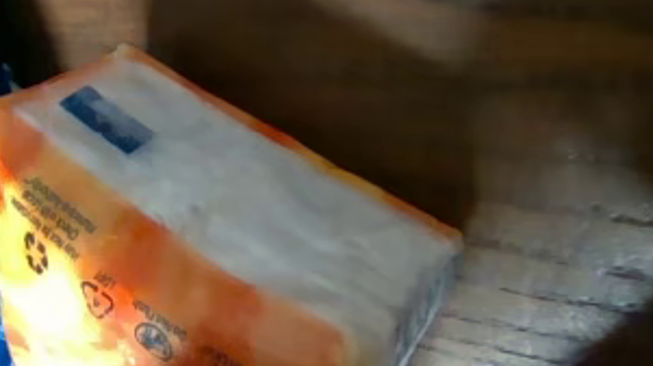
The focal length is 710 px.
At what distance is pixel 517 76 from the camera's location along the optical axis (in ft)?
0.23

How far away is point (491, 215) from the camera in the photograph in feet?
0.25

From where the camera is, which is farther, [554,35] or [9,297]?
[9,297]

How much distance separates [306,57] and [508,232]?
0.098ft

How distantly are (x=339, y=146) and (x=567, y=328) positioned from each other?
33 millimetres

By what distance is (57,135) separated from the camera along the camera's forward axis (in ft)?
0.25

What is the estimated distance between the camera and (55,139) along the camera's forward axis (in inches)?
3.01

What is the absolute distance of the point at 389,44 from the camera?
7.5 cm

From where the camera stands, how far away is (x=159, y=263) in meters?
0.07

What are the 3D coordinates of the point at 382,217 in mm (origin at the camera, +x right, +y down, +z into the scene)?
(6, 4, 78)

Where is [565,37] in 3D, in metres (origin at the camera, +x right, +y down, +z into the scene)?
(0.021, -0.013, 0.065)

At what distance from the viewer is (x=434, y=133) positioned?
3.01 inches

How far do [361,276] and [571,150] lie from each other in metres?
0.02

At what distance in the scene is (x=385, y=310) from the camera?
0.226ft

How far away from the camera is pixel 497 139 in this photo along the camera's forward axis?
7.3 centimetres

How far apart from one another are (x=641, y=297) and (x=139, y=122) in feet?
0.19

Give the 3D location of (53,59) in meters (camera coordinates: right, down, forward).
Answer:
(-0.043, -0.020, 0.111)

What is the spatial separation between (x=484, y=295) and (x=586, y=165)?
0.02 m

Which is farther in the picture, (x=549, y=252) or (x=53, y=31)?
(x=53, y=31)

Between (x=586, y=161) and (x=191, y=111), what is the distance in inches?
1.73

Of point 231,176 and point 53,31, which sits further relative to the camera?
point 53,31
